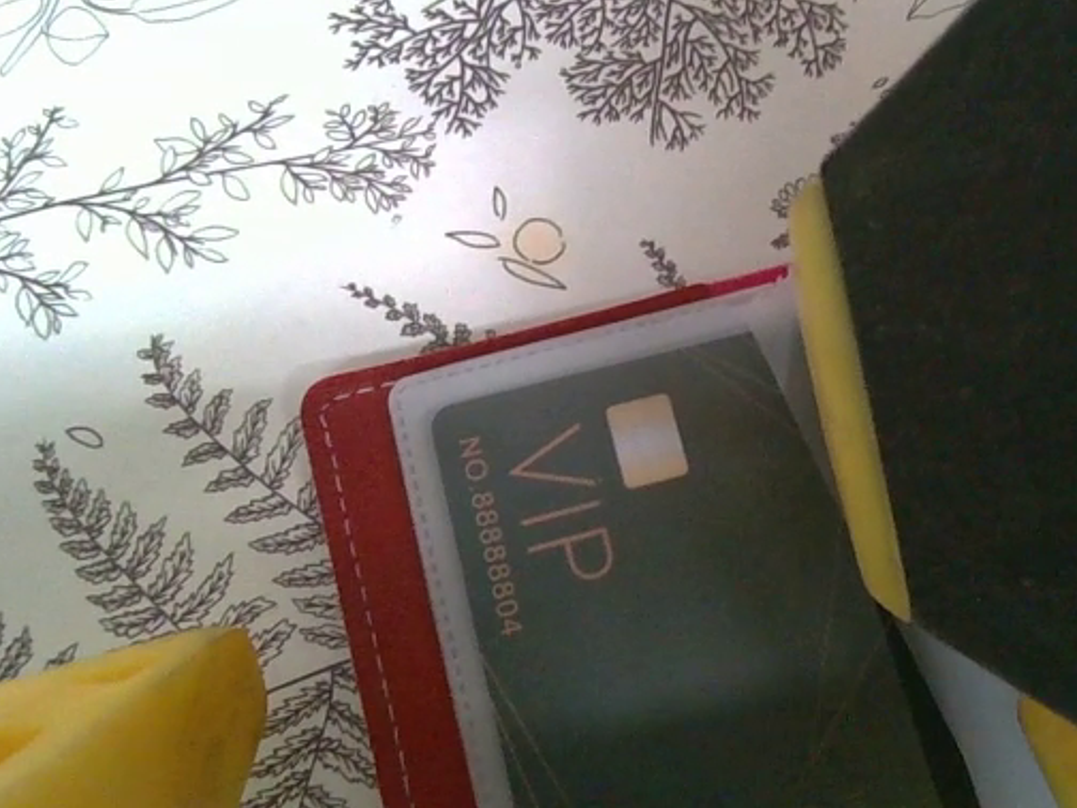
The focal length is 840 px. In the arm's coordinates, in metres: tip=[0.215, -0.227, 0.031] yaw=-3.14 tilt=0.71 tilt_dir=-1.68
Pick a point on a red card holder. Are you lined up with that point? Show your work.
Red card holder: pixel (347, 424)
Going straight down, the gripper lands at: (666, 653)
Gap right in the image ≈ -0.042 m
Gap up in the image ≈ 0.029 m
Image right, in the arm's axes = (cos(yaw), sin(yaw)) = (cos(-3.14), sin(-3.14)) = (-1.000, -0.002)
Image up, in the arm's axes = (-sin(yaw), cos(yaw)) = (0.002, -1.000)
Move = gap right × image right + gap up × image up = -0.042 × (-1.000, -0.002) + 0.029 × (0.002, -1.000) = (0.042, -0.029) m
New position = tip + move = (0.215, -0.227) + (0.042, -0.029) = (0.257, -0.256) m
Length of the move = √(0.042² + (-0.029)²) = 0.051 m
Lined up (within 0.02 m)? 0.051 ≥ 0.02, so no
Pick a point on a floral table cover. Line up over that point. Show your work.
Floral table cover: pixel (323, 107)
Going straight down, the gripper lands at: (666, 653)
Gap right in the image ≈ -0.051 m
Gap up in the image ≈ 0.079 m
Image right, in the arm's axes = (cos(yaw), sin(yaw)) = (cos(-3.14), sin(-3.14)) = (-1.000, -0.002)
Image up, in the arm's axes = (-sin(yaw), cos(yaw)) = (0.002, -1.000)
Move = gap right × image right + gap up × image up = -0.051 × (-1.000, -0.002) + 0.079 × (0.002, -1.000) = (0.051, -0.079) m
New position = tip + move = (0.215, -0.227) + (0.051, -0.079) = (0.266, -0.306) m
Length of the move = √(0.051² + (-0.079)²) = 0.094 m
Lined up before moving (within 0.02 m)? 0.094 ≥ 0.02, so no
